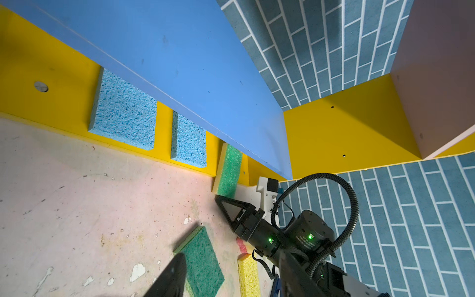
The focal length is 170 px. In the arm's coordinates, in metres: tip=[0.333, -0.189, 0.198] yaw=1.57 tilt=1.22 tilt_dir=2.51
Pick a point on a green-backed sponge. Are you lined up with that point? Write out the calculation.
Green-backed sponge: pixel (205, 279)
Where the gripper would land, going straight down: (86, 250)
Error right in the image ≈ 0.182 m
Error up in the image ≈ -0.054 m
Image right, in the arm's axes = (cos(yaw), sin(yaw)) = (cos(1.57), sin(1.57)) = (0.001, 1.000)
Image up, in the arm's axes = (-sin(yaw), cos(yaw)) = (-1.000, 0.001)
Move = error right * image right + error up * image up = 0.182 * (0.001, 1.000) + (-0.054) * (-1.000, 0.001) = (0.054, 0.182) m
New position = tip + move = (0.333, -0.189) + (0.054, 0.182) = (0.387, -0.007) m
Length of the move = sqrt(0.054^2 + 0.182^2) = 0.190 m
Lined up (within 0.02 m)? 0.190 >= 0.02, so no
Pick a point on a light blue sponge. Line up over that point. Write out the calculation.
Light blue sponge: pixel (124, 108)
Where the gripper would land, going straight down: (86, 250)
Error right in the image ≈ -0.011 m (measured in the arm's xy plane; from this camera angle, the point appears right of the landing spot)
Error up in the image ≈ 0.160 m
Image right, in the arm's axes = (cos(yaw), sin(yaw)) = (cos(1.57), sin(1.57)) = (0.001, 1.000)
Image up, in the arm's axes = (-sin(yaw), cos(yaw)) = (-1.000, 0.001)
Move = error right * image right + error up * image up = -0.011 * (0.001, 1.000) + 0.160 * (-1.000, 0.001) = (-0.160, -0.011) m
New position = tip + move = (0.333, -0.189) + (-0.160, -0.011) = (0.173, -0.200) m
Length of the move = sqrt((-0.160)^2 + (-0.011)^2) = 0.160 m
Lined up before the move (within 0.02 m)? 0.160 >= 0.02, so no
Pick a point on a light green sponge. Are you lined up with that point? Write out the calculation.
Light green sponge: pixel (228, 171)
Where the gripper would land, going straight down: (86, 250)
Error right in the image ≈ 0.232 m
Error up in the image ≈ 0.146 m
Image right, in the arm's axes = (cos(yaw), sin(yaw)) = (cos(1.57), sin(1.57)) = (0.001, 1.000)
Image up, in the arm's axes = (-sin(yaw), cos(yaw)) = (-1.000, 0.001)
Move = error right * image right + error up * image up = 0.232 * (0.001, 1.000) + 0.146 * (-1.000, 0.001) = (-0.146, 0.232) m
New position = tip + move = (0.333, -0.189) + (-0.146, 0.232) = (0.187, 0.043) m
Length of the move = sqrt((-0.146)^2 + 0.232^2) = 0.274 m
Lined up (within 0.02 m)? 0.274 >= 0.02, so no
